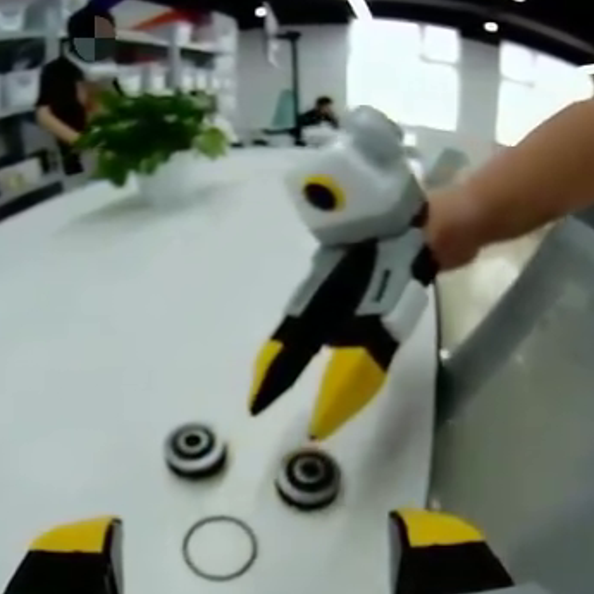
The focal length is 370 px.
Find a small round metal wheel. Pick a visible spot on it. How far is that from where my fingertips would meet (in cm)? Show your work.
Where the fingertips would meet: at (258, 520), depth ≈ 11.6 cm
Small round metal wheel: at (195, 455), depth ≈ 23.2 cm
Forward = object depth − fingertip depth = 23.2 − 11.6 = 11.6 cm
Right of the fingertips ≈ -3.8 cm
Down from the fingertips ≈ 1.1 cm
Straight-line distance = √(forward² + right² + down²) = √(11.6² + (-3.8)² + 1.1²) = 12.3 cm
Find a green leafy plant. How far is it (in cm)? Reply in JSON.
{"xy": [135, 131], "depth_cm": 65.4}
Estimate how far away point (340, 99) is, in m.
3.87
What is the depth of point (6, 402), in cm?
30.0
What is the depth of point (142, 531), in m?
0.21
